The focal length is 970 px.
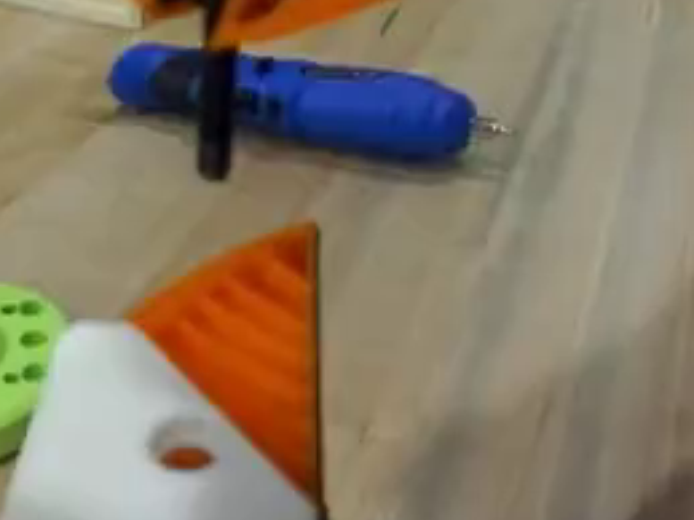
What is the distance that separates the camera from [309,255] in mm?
175

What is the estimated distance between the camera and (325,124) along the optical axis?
51.9 centimetres

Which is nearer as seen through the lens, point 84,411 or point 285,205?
point 84,411

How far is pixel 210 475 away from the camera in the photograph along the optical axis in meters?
0.130

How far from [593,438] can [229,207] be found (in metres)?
0.210

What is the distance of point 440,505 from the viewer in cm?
35.4

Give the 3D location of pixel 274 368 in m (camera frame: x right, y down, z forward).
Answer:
(-0.012, 0.017, 0.158)

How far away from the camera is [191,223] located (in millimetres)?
479

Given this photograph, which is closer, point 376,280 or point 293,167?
point 376,280

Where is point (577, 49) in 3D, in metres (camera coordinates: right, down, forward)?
(0.157, -0.144, 0.663)

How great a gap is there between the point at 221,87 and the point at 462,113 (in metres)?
0.385

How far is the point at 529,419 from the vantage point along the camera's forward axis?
0.390 m

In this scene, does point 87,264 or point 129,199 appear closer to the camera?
point 87,264

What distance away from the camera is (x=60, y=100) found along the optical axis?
0.569m

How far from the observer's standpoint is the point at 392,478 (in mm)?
363

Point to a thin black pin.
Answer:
(215, 111)

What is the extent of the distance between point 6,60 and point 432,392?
373 mm

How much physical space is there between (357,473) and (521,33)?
16.17 inches
